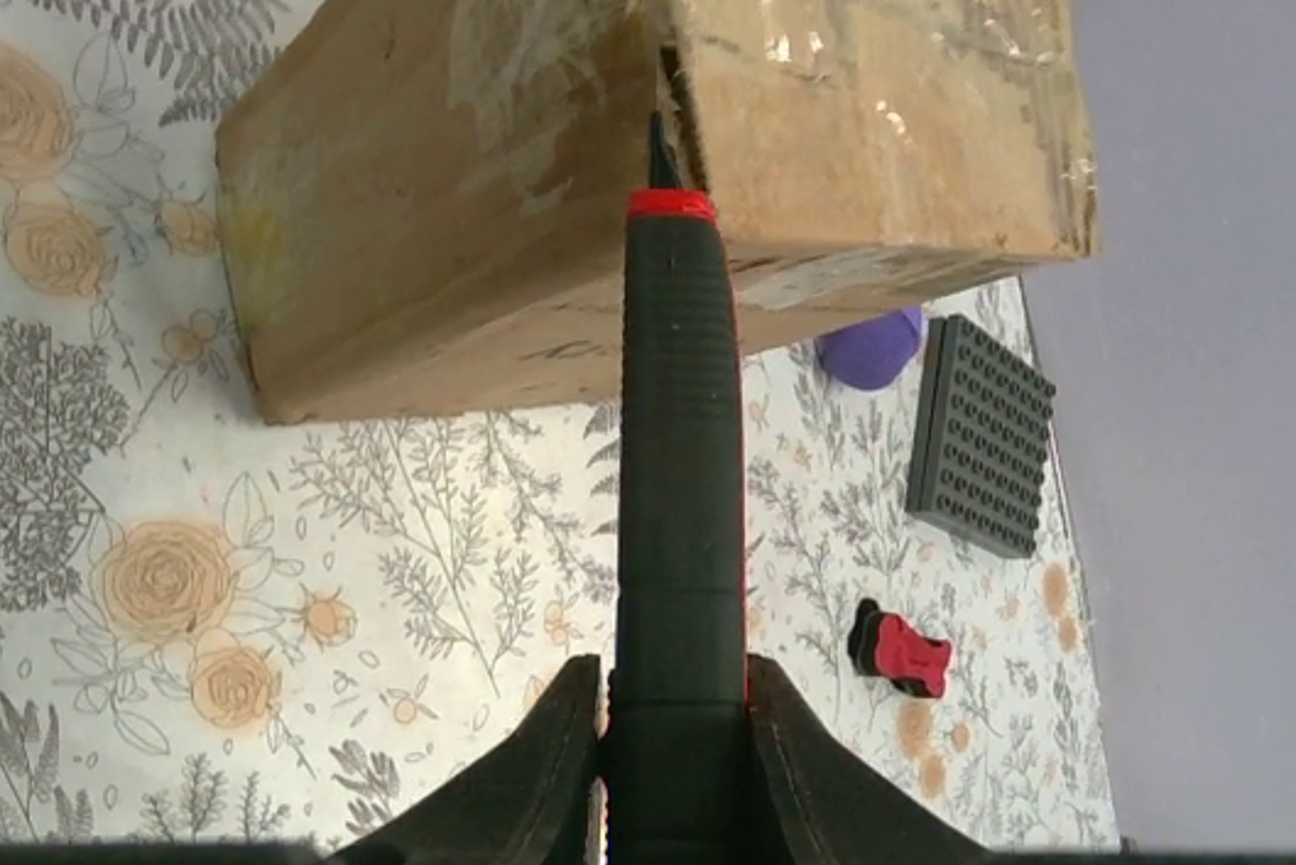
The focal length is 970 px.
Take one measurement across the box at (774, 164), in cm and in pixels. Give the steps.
Actual span ≈ 26.5 cm
Edge pixels: (222, 193), (1088, 148)
Apparent span = √((1088 - 222)² + (193 - 148)²) = 867 px
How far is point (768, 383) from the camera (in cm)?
50.6
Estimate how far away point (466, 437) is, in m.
0.385
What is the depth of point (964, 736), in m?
0.635
